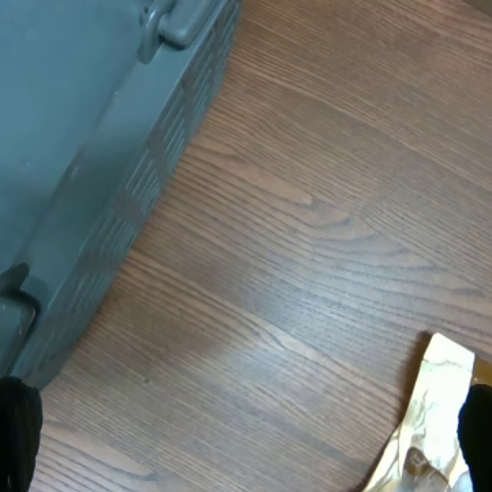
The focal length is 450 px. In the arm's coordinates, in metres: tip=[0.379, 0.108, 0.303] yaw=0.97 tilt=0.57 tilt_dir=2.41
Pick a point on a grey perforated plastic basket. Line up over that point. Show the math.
Grey perforated plastic basket: pixel (6, 111)
Spot straight below the gripper: (217, 320)
Error right in the picture ≈ -0.195 m
Error up in the picture ≈ 0.188 m
Picture right, in the arm's axes = (cos(yaw), sin(yaw)) = (cos(0.97), sin(0.97)) = (0.565, 0.825)
Picture up, in the arm's axes = (-sin(yaw), cos(yaw)) = (-0.825, 0.565)
Move = error right × picture right + error up × picture up = -0.195 × (0.565, 0.825) + 0.188 × (-0.825, 0.565) = (-0.265, -0.055) m
Target = tip + move = (0.379, 0.108) + (-0.265, -0.055) = (0.114, 0.053) m
Distance to move = √((-0.265)² + (-0.055)²) = 0.271 m
Lined up already (within 0.02 m)? 0.271 ≥ 0.02, so no
